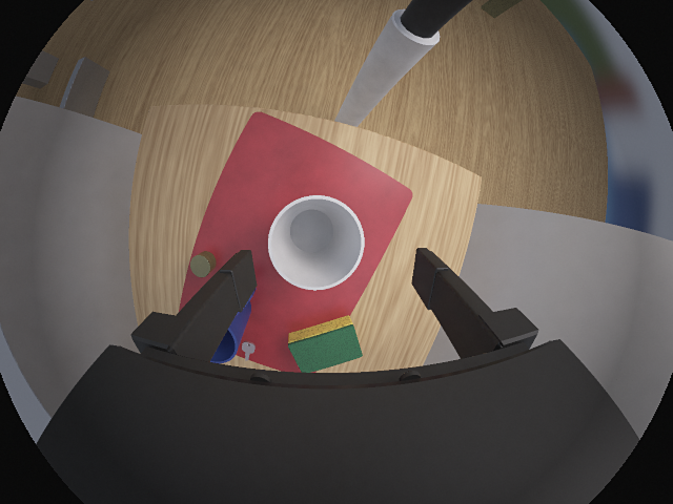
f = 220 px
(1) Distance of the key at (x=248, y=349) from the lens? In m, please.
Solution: 0.306 metres.
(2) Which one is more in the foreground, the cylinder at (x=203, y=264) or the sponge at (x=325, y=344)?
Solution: The cylinder.
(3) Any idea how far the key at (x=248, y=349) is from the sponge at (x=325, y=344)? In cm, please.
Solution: 12.5 centimetres.
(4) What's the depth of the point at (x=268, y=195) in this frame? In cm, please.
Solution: 26.5 centimetres.
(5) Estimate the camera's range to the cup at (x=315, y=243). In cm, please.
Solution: 28.5 centimetres.
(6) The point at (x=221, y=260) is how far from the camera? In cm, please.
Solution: 27.3 centimetres.
